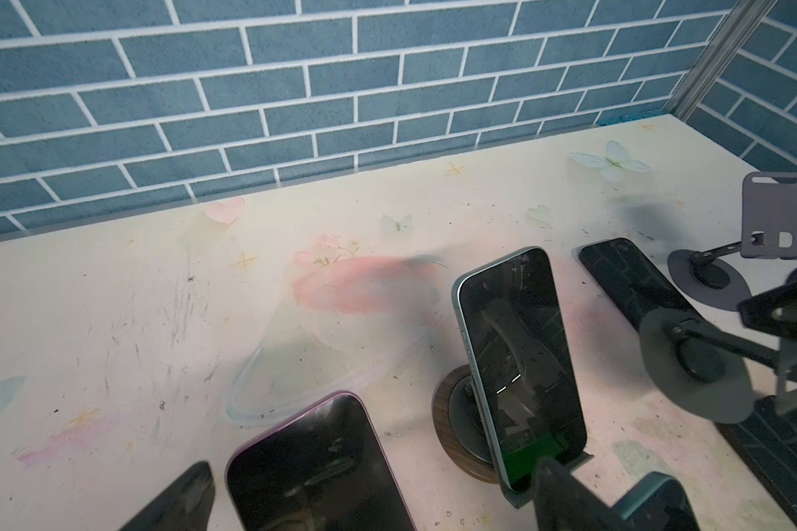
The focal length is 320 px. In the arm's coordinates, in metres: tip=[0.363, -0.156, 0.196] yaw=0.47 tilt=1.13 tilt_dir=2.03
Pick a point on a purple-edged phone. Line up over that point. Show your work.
Purple-edged phone: pixel (310, 482)
Where the gripper would land: (362, 508)
Error right in the image ≈ -0.025 m
Error up in the image ≈ 0.009 m
Image right, in the arm's axes = (cos(yaw), sin(yaw)) = (cos(0.47), sin(0.47)) = (0.892, 0.453)
Image up, in the arm's axes = (-sin(yaw), cos(yaw)) = (-0.453, 0.892)
Move = error right × image right + error up × image up = -0.025 × (0.892, 0.453) + 0.009 × (-0.453, 0.892) = (-0.026, -0.003) m
New position = tip + move = (0.363, -0.156) + (-0.026, -0.003) = (0.337, -0.159) m
Distance to move = √((-0.026)² + (-0.003)²) = 0.026 m
Lined up to begin with (within 0.02 m)? 0.026 ≥ 0.02, so no
